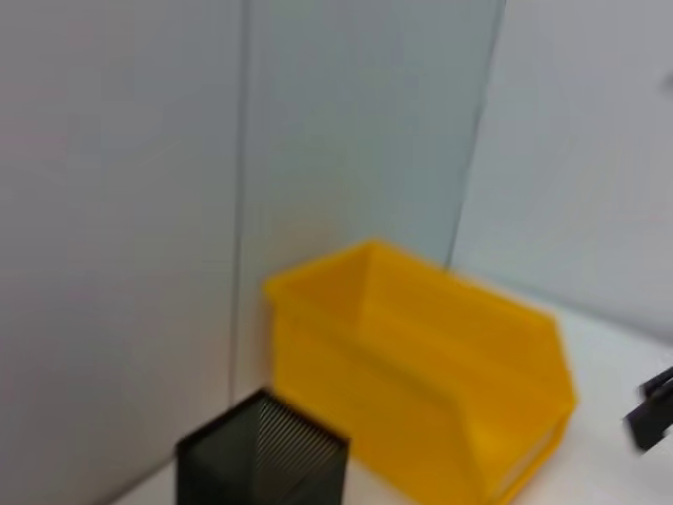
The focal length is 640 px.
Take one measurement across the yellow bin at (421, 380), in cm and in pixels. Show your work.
Physical size ≈ 17.2 cm
Edge pixels: (367, 467), (451, 275)
Size in pixels = √((451 − 367)² + (467 − 275)²) = 210 px
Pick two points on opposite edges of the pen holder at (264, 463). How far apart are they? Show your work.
Physical size ≈ 9.7 cm
Edge pixels: (177, 447), (348, 447)
Size in pixels = 348 − 177 = 171 px
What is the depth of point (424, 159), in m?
0.674
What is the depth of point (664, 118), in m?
0.640
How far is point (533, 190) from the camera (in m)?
0.740
